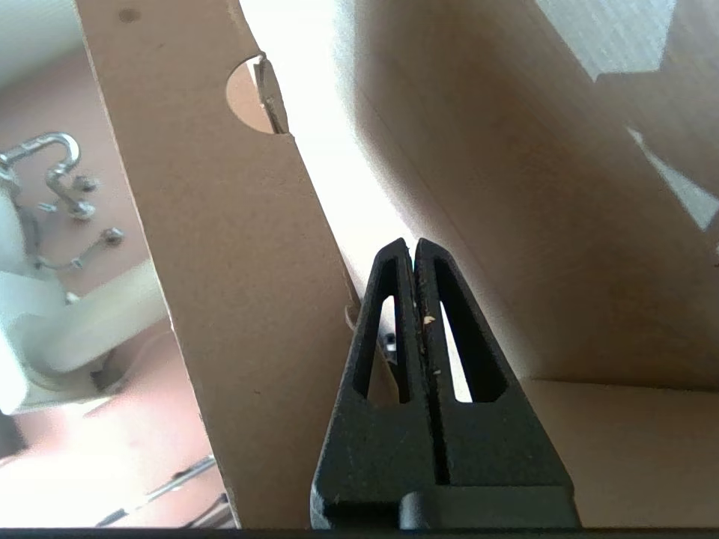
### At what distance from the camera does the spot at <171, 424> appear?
about 1.44 m

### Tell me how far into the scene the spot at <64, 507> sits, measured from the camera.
about 1.38 m

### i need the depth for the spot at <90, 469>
about 1.41 m

